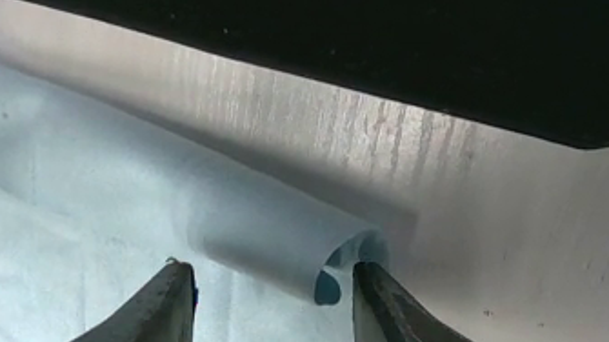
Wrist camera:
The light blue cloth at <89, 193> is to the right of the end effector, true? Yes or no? No
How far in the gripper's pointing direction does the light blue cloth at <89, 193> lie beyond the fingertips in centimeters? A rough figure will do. 3
